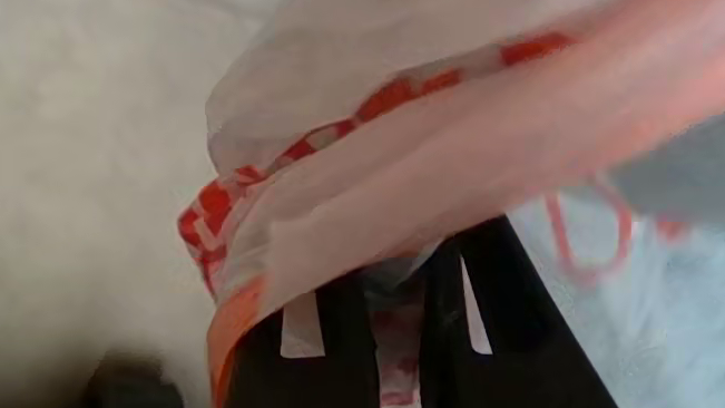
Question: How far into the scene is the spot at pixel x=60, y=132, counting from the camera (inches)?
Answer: Around 15.4 in.

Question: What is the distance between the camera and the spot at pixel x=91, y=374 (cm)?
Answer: Around 51.3 cm.

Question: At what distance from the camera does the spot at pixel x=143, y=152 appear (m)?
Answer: Around 0.412 m.

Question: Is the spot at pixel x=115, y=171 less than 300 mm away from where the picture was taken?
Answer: No.

